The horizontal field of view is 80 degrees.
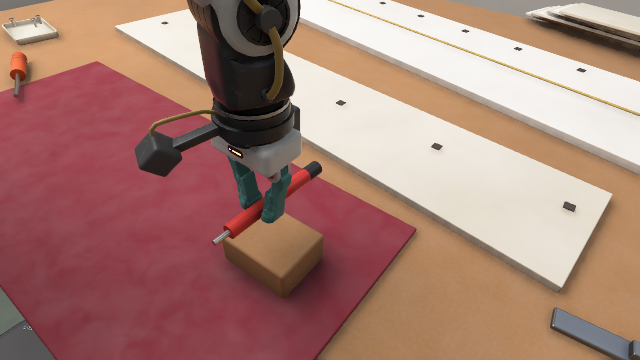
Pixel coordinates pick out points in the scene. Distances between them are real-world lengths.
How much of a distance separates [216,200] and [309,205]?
0.457ft

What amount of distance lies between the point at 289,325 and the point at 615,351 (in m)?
0.353

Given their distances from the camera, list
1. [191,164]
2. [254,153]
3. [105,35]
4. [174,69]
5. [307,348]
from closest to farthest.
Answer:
[254,153] → [307,348] → [191,164] → [174,69] → [105,35]

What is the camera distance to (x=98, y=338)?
406 millimetres

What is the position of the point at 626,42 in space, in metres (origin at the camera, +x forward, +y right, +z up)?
(1.070, 0.861, 0.386)

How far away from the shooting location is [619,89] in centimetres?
86.5

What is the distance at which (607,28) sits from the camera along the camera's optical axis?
106.7 cm

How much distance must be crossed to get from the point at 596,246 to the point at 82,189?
2.472 feet

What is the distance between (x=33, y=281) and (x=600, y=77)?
1170 millimetres

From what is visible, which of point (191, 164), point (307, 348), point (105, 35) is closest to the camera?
point (307, 348)

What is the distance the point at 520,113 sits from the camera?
77.3cm

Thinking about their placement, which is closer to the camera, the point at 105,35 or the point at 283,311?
the point at 283,311

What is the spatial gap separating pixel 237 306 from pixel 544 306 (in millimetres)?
366

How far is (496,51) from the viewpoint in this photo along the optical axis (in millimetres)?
1015

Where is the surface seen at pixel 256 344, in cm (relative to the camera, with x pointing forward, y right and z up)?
(40.6, -6.8, -17.5)

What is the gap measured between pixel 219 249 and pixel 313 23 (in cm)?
86.5

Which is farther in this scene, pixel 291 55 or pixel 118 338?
pixel 291 55

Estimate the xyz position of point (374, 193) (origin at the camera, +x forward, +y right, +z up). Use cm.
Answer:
(60.2, 8.6, -2.1)

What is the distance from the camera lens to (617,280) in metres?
0.490

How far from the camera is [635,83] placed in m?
0.892

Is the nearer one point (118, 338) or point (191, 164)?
point (118, 338)

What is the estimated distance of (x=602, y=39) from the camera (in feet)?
3.699

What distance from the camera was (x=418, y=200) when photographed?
1.879 feet
